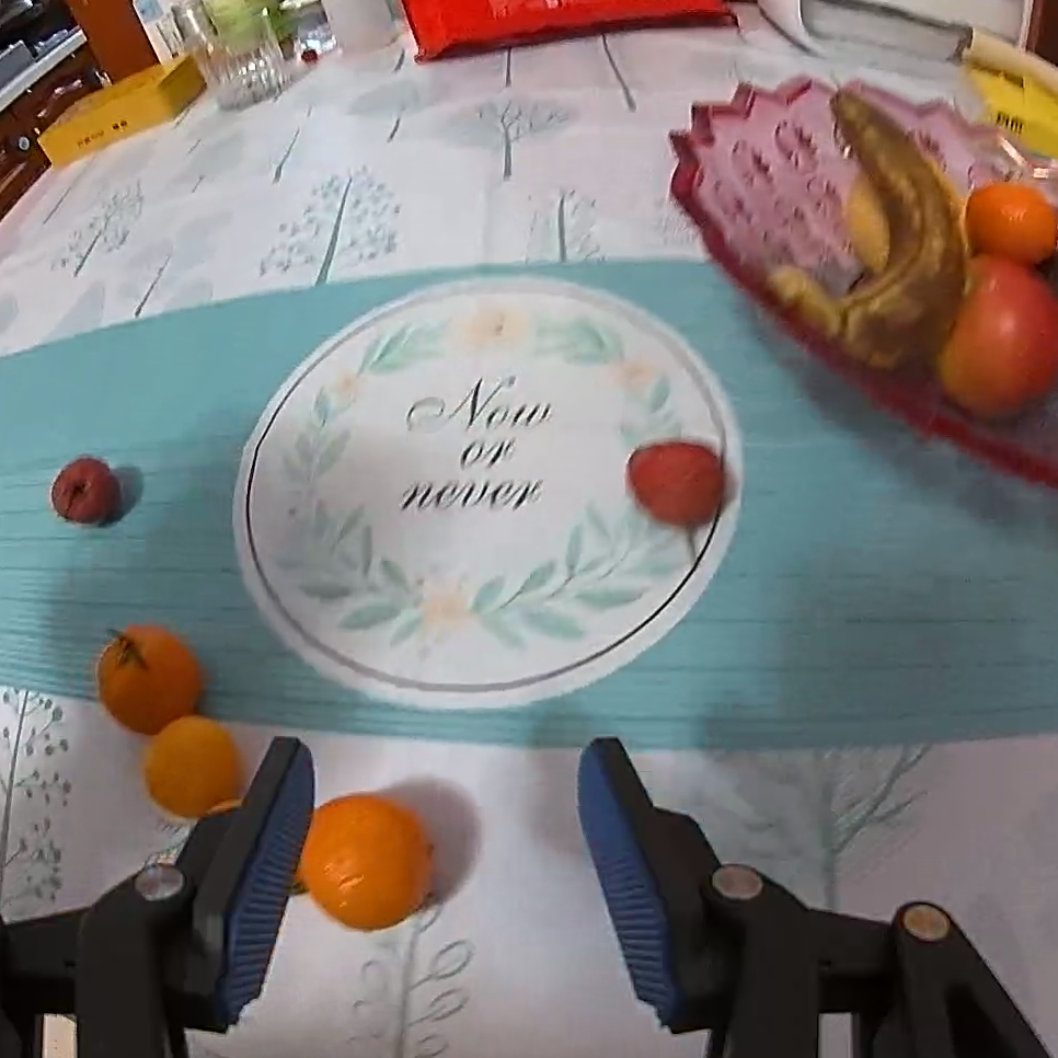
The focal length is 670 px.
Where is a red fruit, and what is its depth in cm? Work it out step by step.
Position in the image: (676, 480)
Edge pixels: (676, 440), (676, 526)
Size in pixels = 526 - 440 = 86 px
True size ≈ 2.8 cm
Distance from the camera = focal length × true size / size in pixels = 670 × 2.8 / 86 = 21.8 cm
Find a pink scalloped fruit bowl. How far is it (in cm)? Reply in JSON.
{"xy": [768, 173], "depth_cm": 24.7}
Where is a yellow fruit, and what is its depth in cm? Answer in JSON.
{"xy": [190, 761], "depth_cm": 19.7}
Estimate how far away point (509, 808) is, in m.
0.20
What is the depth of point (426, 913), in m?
0.19
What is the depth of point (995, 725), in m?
0.17
